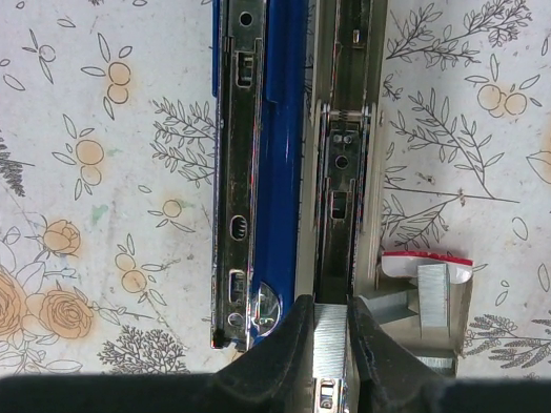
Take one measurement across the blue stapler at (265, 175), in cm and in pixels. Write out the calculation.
True size ~ 3.4 cm
Endpoints: (216, 175), (300, 176)
Size in pixels = sqrt((300 - 216)**2 + (176 - 175)**2) = 84 px
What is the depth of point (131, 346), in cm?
20.4
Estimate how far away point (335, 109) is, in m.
0.14
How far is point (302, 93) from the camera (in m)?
0.16
